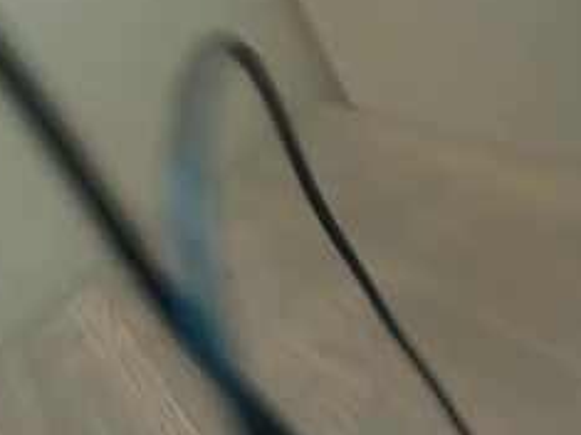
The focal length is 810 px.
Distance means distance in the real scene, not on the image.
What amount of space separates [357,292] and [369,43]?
0.972ft

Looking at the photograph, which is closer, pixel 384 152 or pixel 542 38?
pixel 542 38

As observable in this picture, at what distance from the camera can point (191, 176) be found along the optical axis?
1019 millimetres

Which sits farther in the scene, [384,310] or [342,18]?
[342,18]

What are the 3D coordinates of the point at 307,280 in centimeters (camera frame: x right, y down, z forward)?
(1.5, 5.9, 75.5)

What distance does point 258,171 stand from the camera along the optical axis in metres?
0.99

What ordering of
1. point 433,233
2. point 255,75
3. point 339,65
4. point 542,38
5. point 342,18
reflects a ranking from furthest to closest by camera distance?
point 255,75 → point 339,65 → point 342,18 → point 433,233 → point 542,38

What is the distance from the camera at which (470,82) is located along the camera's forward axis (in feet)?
2.44

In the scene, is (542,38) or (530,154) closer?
(542,38)

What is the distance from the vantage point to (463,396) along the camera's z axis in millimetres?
551

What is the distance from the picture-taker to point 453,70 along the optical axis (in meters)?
0.75

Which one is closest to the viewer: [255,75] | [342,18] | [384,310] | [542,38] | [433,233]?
[542,38]

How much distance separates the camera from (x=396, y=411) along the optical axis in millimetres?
569

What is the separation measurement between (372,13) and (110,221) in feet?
1.34

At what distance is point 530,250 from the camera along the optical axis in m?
0.64

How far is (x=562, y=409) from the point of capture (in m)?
0.51

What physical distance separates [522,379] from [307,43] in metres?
0.62

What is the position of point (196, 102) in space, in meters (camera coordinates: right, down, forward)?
(-0.118, -0.144, 1.000)

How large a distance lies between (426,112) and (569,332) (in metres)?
0.35

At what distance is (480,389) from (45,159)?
1.948ft

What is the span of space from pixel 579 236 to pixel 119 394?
0.43 m

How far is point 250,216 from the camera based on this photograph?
909 millimetres

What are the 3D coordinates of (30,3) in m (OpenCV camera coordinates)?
(-0.291, -0.240, 0.882)
